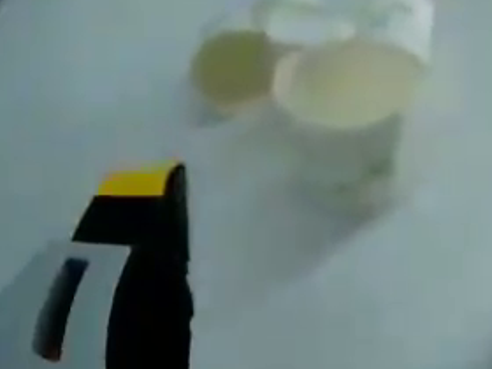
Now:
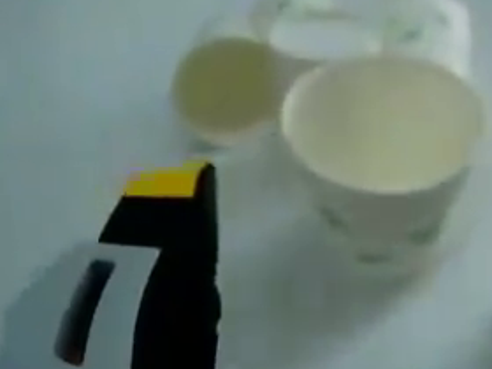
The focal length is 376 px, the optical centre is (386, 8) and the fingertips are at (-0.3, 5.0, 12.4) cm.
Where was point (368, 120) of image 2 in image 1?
[336, 90]
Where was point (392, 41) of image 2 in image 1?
[364, 27]
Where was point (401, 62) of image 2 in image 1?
[368, 45]
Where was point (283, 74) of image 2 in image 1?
[275, 58]
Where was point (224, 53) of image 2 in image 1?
[230, 42]
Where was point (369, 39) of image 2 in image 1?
[345, 26]
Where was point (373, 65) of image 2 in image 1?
[344, 49]
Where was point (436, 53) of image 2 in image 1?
[399, 37]
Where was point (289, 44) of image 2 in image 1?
[280, 34]
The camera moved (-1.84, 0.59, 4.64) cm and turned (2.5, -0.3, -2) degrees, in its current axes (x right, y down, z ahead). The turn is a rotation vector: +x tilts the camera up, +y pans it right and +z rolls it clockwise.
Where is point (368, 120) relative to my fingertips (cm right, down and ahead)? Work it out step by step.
In image 1: (336, 90)
Lens distortion: small
Without the rotation = (336, 90) rotated by (-2.5, 0.3, 2) degrees = (334, 106)
Parallax in x = 334 - 368 = -34 px
Pixels from centre = 334 - 386 = -52 px
Depth = (focal length · move right - pixels from centre · move ahead) / parallax = (376 · (-1.84) - (-52) · 4.64) / (-34) = (-691.84 - (-241.28)) / (-34) = -450.56 / (-34) = 13.3 cm
Right of the camera ≈ -0.7 cm
Down from the camera ≈ 4.1 cm
Offset = (right, down, depth) - fingertips = (-0.7, 4.1, 13.3) - (-0.3, 5.0, 12.4) = (-0.4, -0.9, 0.9) cm
Is that point where the fingertips would close? maybe
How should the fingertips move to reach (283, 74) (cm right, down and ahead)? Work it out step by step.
In image 1: (275, 58)
Lens distortion: small
Without the rotation = (275, 58) rotated by (-2.5, 0.3, 2) degrees = (274, 71)
Parallax in x = 274 - 283 = -9 px, too small to triangulate
Depth by eye ≈ 17.7 cm
Right of the camera ≈ -5.1 cm
Down from the camera ≈ 3.2 cm
Offset = (right, down, depth) - fingertips = (-5.1, 3.2, 17.7) - (-0.3, 5.0, 12.4) = (-4.8, -1.8, 5.3) cm
Is that point where the fingertips would close? no
